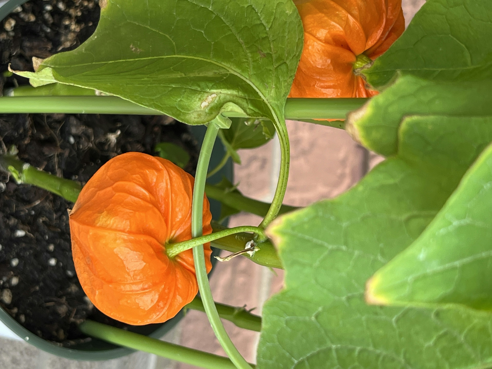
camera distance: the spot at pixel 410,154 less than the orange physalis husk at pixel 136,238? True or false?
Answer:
true
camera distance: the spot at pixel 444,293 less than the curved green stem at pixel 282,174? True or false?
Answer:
true
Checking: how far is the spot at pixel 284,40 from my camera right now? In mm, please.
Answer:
I'd estimate 206 millimeters.
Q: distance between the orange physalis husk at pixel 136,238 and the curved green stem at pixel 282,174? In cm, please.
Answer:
6 centimeters or so.
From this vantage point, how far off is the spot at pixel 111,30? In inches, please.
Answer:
I'd estimate 8 inches.
